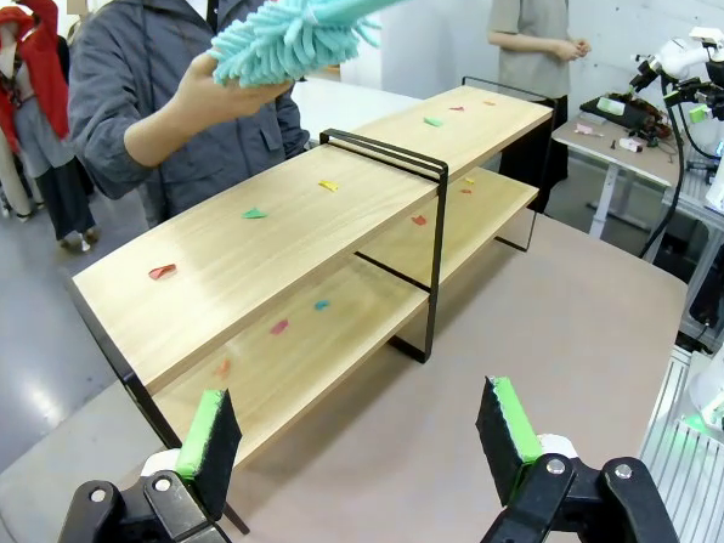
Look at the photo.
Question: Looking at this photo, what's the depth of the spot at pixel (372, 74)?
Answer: It's roughly 196.2 cm from the lens.

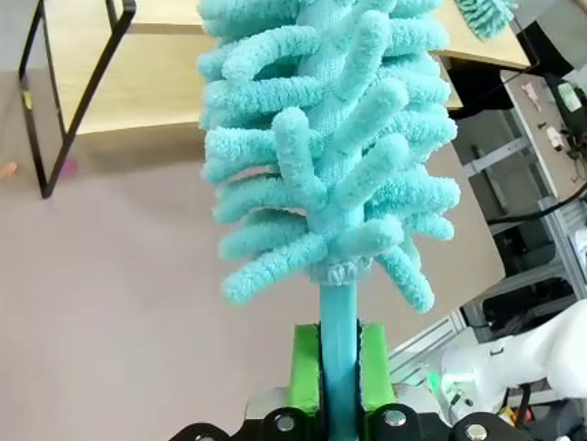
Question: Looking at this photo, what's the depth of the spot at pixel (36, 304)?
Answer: It's roughly 55.4 cm from the lens.

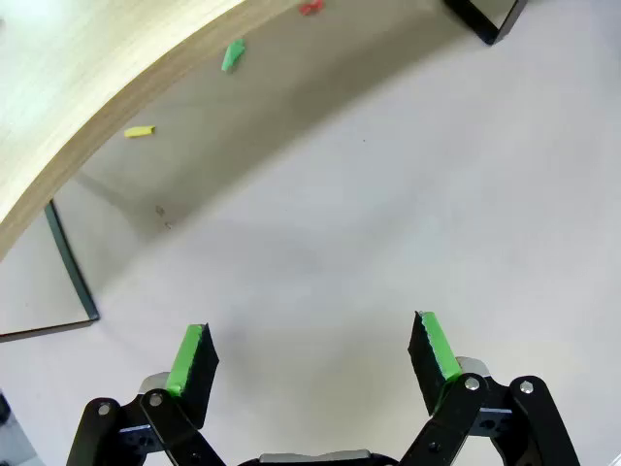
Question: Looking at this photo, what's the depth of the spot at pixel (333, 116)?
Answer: It's roughly 24.0 cm from the lens.

